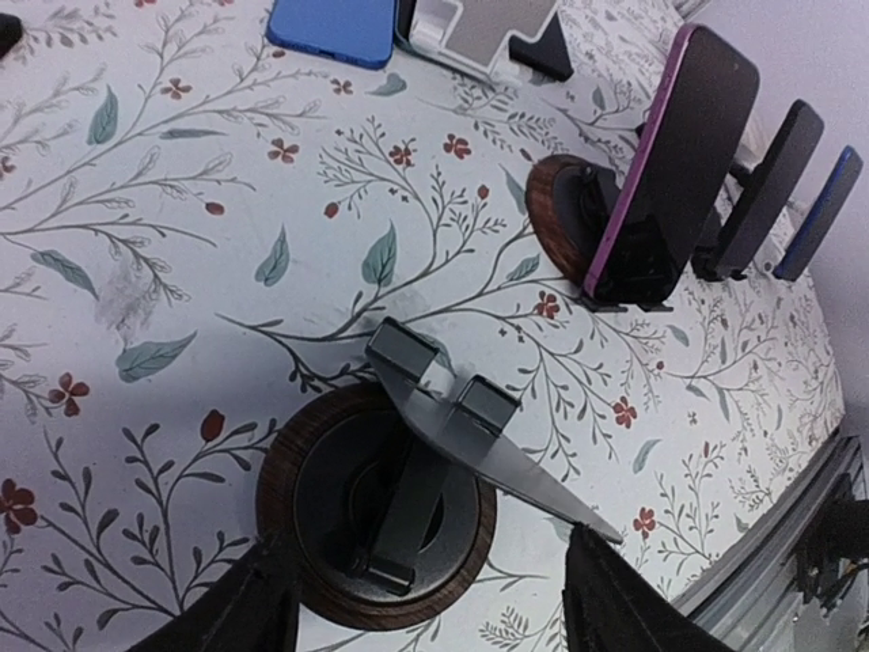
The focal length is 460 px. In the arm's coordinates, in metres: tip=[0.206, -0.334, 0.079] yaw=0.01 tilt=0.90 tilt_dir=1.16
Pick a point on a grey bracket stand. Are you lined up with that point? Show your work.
Grey bracket stand: pixel (394, 360)
Spot straight below the gripper: (350, 527)
Error right in the image ≈ 0.016 m
Error up in the image ≈ 0.062 m
Image right, in the arm's axes = (cos(yaw), sin(yaw)) = (cos(0.01), sin(0.01)) = (1.000, 0.010)
Image up, in the arm's axes = (-sin(yaw), cos(yaw)) = (-0.010, 1.000)
Move = error right · image right + error up · image up = 0.016 · (1.000, 0.010) + 0.062 · (-0.010, 1.000) = (0.015, 0.062) m
Target = tip + move = (0.206, -0.334) + (0.015, 0.062) = (0.221, -0.272) m
Distance to move = √(0.015² + 0.062²) = 0.064 m
Lined up (within 0.02 m)? 0.064 ≥ 0.02, so no
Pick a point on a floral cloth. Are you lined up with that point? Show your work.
Floral cloth: pixel (224, 200)
Spot straight below the gripper: (350, 527)
Error right in the image ≈ -0.058 m
Error up in the image ≈ 0.121 m
Image right, in the arm's axes = (cos(yaw), sin(yaw)) = (cos(0.01), sin(0.01)) = (1.000, 0.010)
Image up, in the arm's axes = (-sin(yaw), cos(yaw)) = (-0.010, 1.000)
Move = error right · image right + error up · image up = -0.058 · (1.000, 0.010) + 0.121 · (-0.010, 1.000) = (-0.059, 0.120) m
Target = tip + move = (0.206, -0.334) + (-0.059, 0.120) = (0.147, -0.214) m
Distance to move = √((-0.059)² + 0.120²) = 0.134 m
Lined up (within 0.02 m)? 0.134 ≥ 0.02, so no
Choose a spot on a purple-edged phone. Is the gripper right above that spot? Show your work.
Purple-edged phone: pixel (708, 91)
Spot straight below the gripper: (350, 527)
Error right in the image ≈ 0.122 m
Error up in the image ≈ 0.174 m
Image right, in the arm's axes = (cos(yaw), sin(yaw)) = (cos(0.01), sin(0.01)) = (1.000, 0.010)
Image up, in the arm's axes = (-sin(yaw), cos(yaw)) = (-0.010, 1.000)
Move = error right · image right + error up · image up = 0.122 · (1.000, 0.010) + 0.174 · (-0.010, 1.000) = (0.120, 0.175) m
Target = tip + move = (0.206, -0.334) + (0.120, 0.175) = (0.326, -0.159) m
Distance to move = √(0.120² + 0.175²) = 0.212 m
Lined up (within 0.02 m)? 0.212 ≥ 0.02, so no
